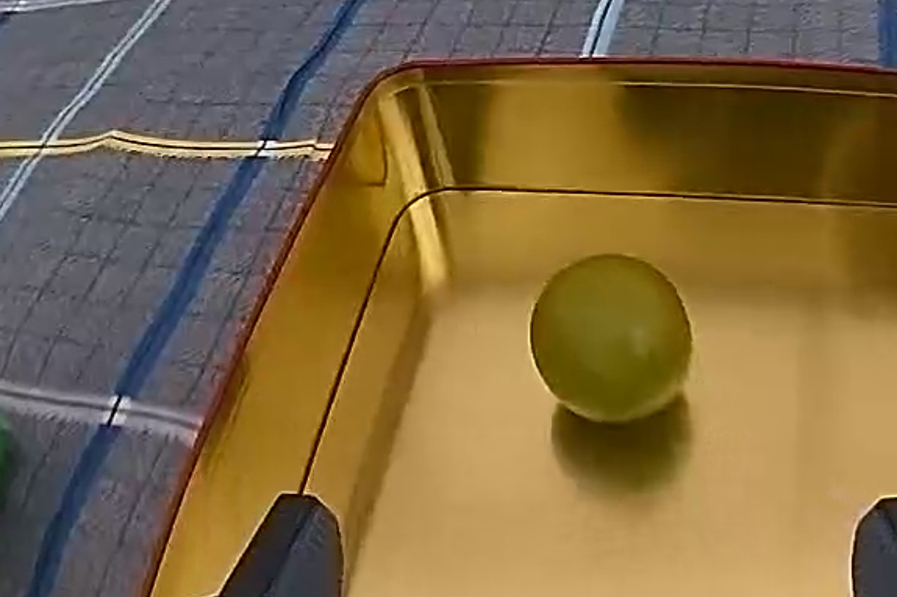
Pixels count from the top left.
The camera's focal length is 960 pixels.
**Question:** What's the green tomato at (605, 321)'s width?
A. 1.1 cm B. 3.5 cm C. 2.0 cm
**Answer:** B

